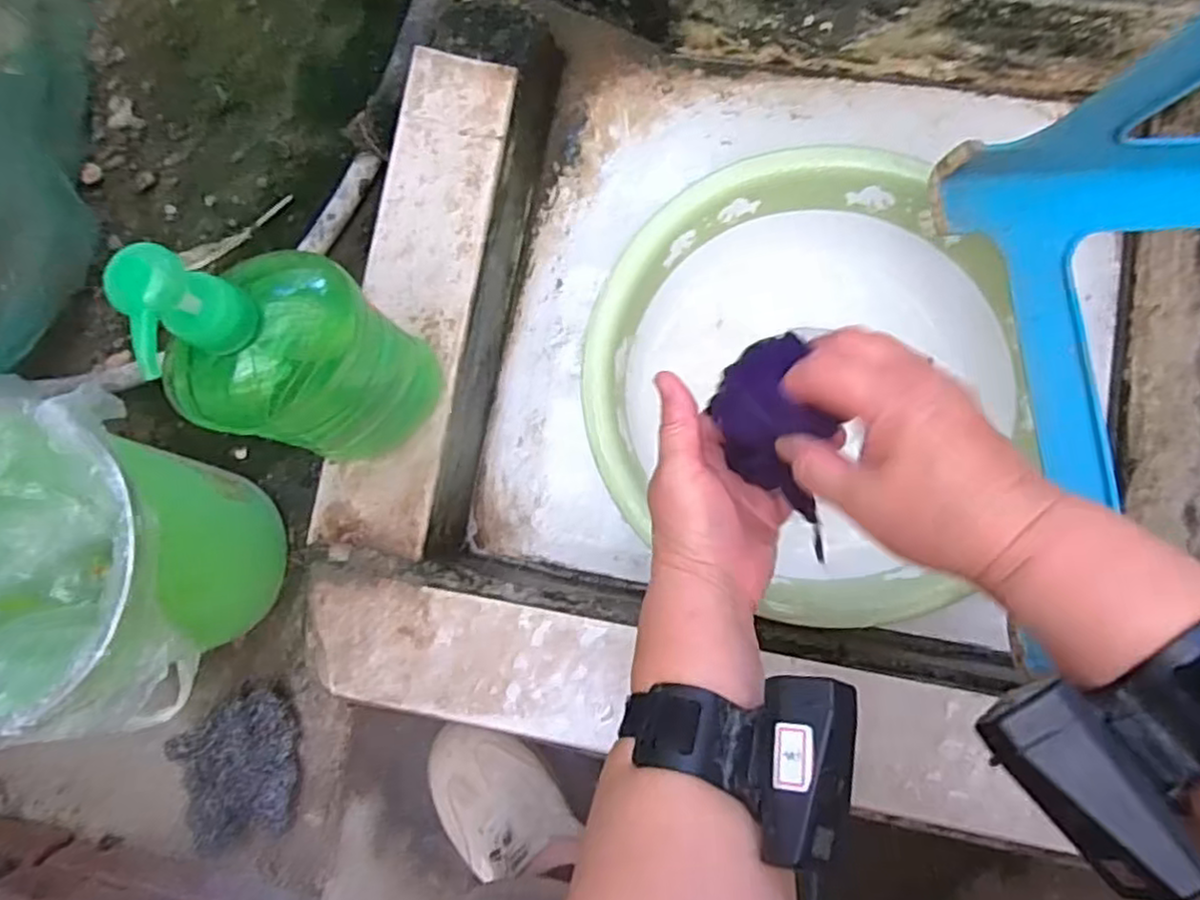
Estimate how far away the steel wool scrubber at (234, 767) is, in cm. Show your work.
Endpoints: (241, 686), (286, 832)
Physical span: about 13.3 cm
Apparent span = sqrt((286 - 241)^2 + (832 - 686)^2) = 153 px
Focal length: about 700 px
Depth = focal length * physical span / apparent span = 700 * 13.3 / 153 = 60.8 cm
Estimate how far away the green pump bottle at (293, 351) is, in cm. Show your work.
Endpoints: (104, 295), (442, 377)
Physical span: about 21.3 cm
Apparent span = sqrt((442 - 104)^2 + (377 - 295)^2) = 348 px
Depth = focal length * physical span / apparent span = 700 * 21.3 / 348 = 42.8 cm
